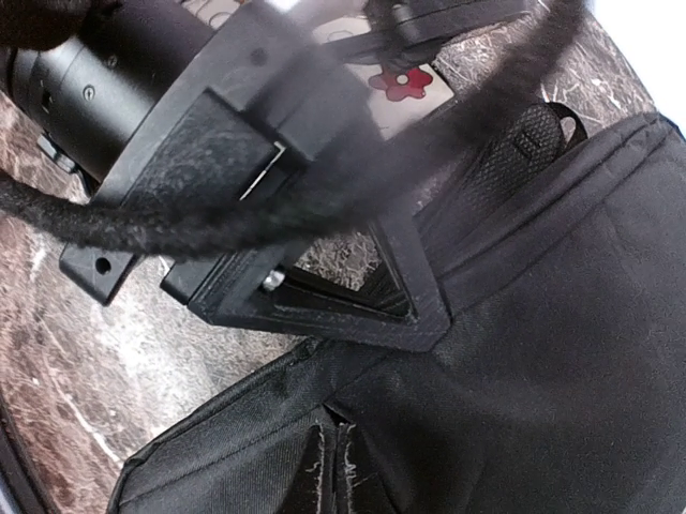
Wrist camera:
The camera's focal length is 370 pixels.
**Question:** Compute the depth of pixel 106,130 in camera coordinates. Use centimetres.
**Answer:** about 7.0 cm

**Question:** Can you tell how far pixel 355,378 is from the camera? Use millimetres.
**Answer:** about 122 mm

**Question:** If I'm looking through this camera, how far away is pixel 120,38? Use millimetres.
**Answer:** about 65 mm

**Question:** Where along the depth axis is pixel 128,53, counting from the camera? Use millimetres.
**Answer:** about 65 mm

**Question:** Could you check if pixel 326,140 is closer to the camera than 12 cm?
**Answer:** yes

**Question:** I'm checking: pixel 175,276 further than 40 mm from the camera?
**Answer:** yes

